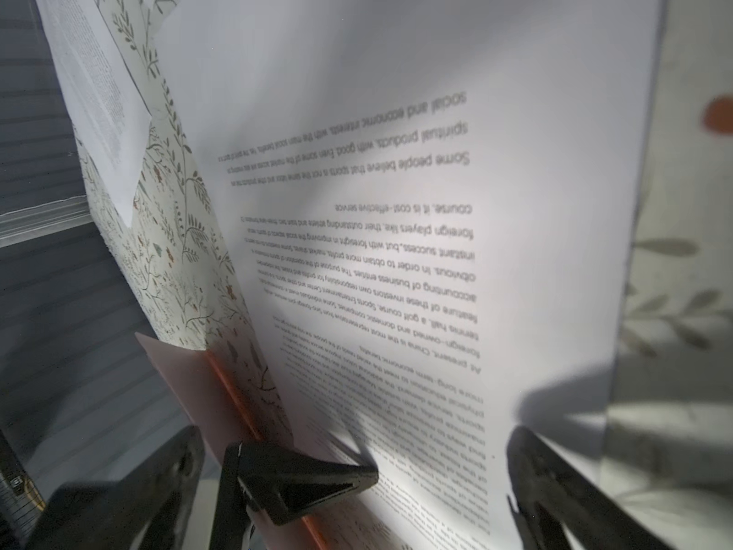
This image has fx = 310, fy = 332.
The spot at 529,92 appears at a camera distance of 6cm.
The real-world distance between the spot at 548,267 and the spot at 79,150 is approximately 65cm.
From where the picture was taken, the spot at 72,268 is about 69cm away.
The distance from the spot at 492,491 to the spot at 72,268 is 93cm.
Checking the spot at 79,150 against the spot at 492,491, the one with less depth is the spot at 492,491.
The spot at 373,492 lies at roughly 21cm from the camera.
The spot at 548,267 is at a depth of 8cm.
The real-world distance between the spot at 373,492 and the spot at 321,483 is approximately 5cm.
